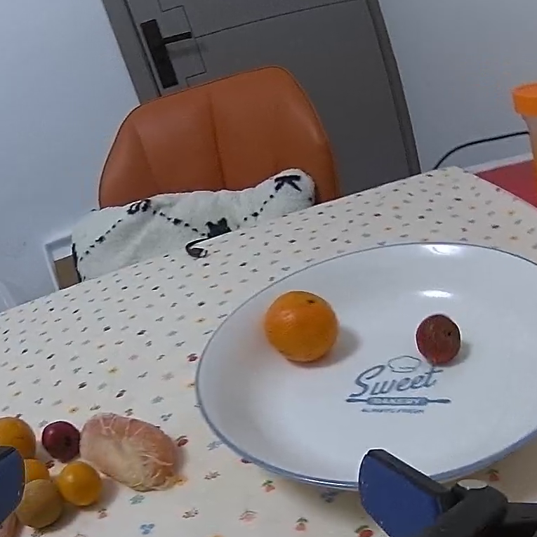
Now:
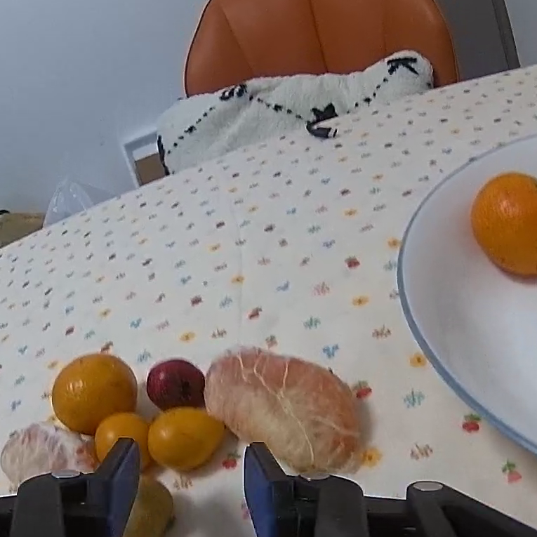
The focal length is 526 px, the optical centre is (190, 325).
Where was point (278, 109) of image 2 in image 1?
[177, 222]
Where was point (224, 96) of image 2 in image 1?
[131, 210]
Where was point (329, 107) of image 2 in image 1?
[222, 220]
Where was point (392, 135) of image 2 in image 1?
[249, 255]
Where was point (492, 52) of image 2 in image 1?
[393, 152]
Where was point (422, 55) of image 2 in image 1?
[305, 173]
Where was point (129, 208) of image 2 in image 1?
[40, 311]
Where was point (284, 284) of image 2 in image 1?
[144, 373]
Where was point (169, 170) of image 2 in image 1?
[80, 275]
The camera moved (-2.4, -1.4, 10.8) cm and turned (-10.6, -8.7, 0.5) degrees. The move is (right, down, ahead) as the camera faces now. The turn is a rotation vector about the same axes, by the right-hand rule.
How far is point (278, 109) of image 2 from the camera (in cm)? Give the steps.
Same point in image 1: (177, 222)
Lens distortion: too large to triangulate
Depth by eye ≈ 75.1 cm
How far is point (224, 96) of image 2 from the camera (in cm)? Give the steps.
Same point in image 1: (131, 210)
Lens distortion: too large to triangulate
Depth by eye ≈ 78.3 cm
